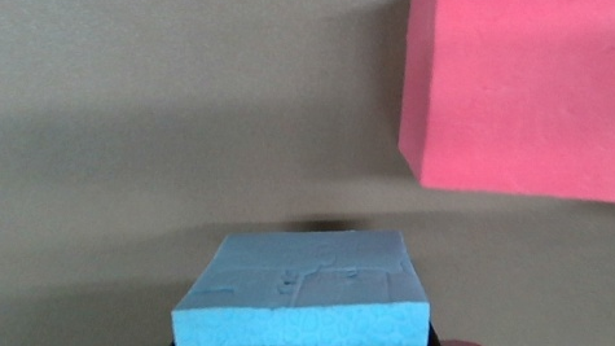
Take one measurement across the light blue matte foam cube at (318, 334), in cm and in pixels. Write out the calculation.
True span ≈ 5.7 cm
Endpoints: (175, 335), (427, 334)
Span in the image = √((427 - 175)² + (335 - 334)²) = 252 px
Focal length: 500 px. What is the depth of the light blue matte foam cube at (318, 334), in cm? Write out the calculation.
Distance from the camera = focal length × true span / span in the image = 500 × 5.7 / 252 = 11.3 cm
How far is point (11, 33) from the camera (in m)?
0.185
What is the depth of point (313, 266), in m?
0.133
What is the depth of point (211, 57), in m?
0.186
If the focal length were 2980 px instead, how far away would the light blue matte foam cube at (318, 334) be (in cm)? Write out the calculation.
Distance from the camera = focal length × true span / span in the image = 2980 × 5.7 / 252 = 67.4 cm
